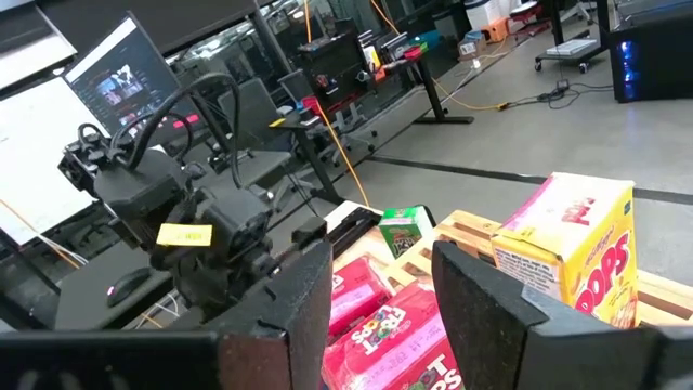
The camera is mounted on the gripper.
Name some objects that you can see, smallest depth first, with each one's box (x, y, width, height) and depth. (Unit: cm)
- pink snack bag: [322, 283, 143, 107], 16.4 cm
- yellow cereal box: [492, 173, 146, 155], 17.2 cm
- small green box: [379, 206, 54, 53], 56.7 cm
- black computer mouse: [106, 268, 46, 40], 94.6 cm
- computer monitor: [64, 15, 142, 130], 110.0 cm
- black computer tower: [610, 5, 83, 98], 223.5 cm
- whiteboard: [0, 78, 103, 167], 292.7 cm
- computer monitor: [278, 69, 36, 35], 319.2 cm
- black office chair: [219, 78, 96, 134], 327.2 cm
- orange box: [482, 17, 27, 25], 474.8 cm

